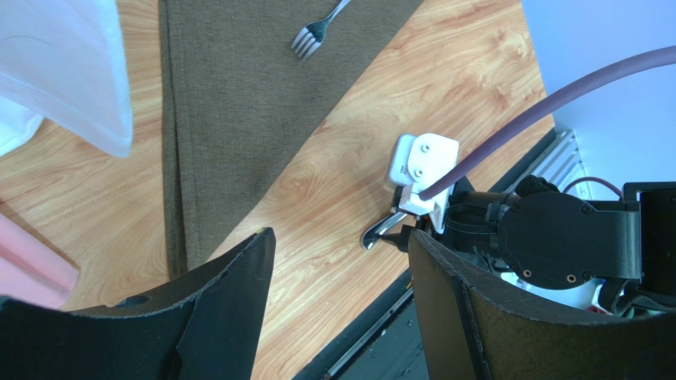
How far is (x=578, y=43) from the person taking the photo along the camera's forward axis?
0.612 meters

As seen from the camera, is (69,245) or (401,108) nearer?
(69,245)

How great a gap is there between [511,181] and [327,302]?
39.7 centimetres

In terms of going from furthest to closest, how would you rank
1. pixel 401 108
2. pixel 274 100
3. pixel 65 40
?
pixel 401 108 > pixel 274 100 > pixel 65 40

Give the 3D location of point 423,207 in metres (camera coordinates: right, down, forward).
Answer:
(0.057, 0.010, 0.242)

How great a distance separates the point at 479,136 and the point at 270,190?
0.351 meters

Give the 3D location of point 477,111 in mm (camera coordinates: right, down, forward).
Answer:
(208, -127, 527)

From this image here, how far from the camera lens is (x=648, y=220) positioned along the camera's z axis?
218mm

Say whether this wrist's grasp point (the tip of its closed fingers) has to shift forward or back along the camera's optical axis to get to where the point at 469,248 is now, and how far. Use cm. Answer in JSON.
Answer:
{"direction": "forward", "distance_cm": 12.7}

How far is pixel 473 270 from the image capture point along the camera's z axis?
99 millimetres

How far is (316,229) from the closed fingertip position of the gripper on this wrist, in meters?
0.211

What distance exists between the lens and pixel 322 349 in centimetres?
35.6

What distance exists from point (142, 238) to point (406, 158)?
21.3 cm

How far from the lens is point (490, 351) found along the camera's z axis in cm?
6.7

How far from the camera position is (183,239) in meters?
0.279

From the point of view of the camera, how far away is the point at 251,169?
0.314m

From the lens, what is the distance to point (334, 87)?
355mm

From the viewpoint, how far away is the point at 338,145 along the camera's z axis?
377mm

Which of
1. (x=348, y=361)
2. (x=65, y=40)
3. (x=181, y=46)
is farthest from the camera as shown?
(x=348, y=361)

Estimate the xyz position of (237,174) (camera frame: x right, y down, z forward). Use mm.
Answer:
(-94, -17, 308)

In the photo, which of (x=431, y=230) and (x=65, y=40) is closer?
(x=65, y=40)

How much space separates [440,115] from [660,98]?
1.425 feet

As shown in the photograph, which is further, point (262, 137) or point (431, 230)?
point (262, 137)

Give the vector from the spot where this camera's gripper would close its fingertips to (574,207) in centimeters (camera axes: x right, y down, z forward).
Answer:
(12.9, -1.1, 3.9)

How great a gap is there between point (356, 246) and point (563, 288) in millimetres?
225

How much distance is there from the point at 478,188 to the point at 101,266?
473 millimetres

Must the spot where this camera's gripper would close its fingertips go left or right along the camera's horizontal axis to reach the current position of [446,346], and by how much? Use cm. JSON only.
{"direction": "right", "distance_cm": 2.9}
